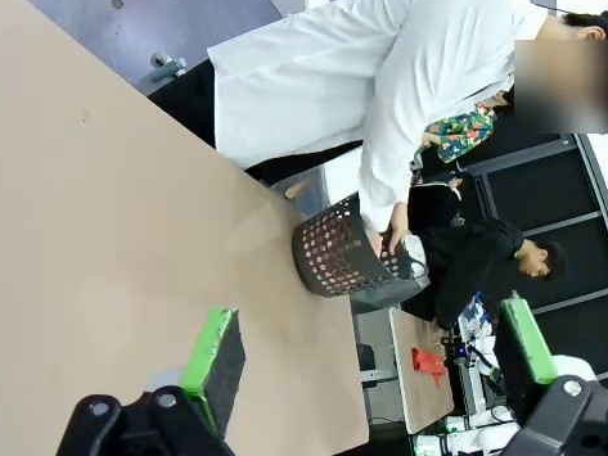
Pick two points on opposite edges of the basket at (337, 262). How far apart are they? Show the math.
Physical size ≈ 19.5 cm
Opposite edges: (323, 212), (367, 287)
Apparent size = √((367 − 323)² + (287 − 212)²) = 87 px
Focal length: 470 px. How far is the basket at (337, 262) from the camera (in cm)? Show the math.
Depth = focal length × physical size / apparent size = 470 × 19.5 / 87 = 105.3 cm
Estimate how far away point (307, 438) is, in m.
0.852
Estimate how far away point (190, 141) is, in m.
0.769
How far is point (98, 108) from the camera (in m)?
0.561
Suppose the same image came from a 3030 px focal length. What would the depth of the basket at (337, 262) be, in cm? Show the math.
Depth = focal length × physical size / apparent size = 3030 × 19.5 / 87 = 679.1 cm
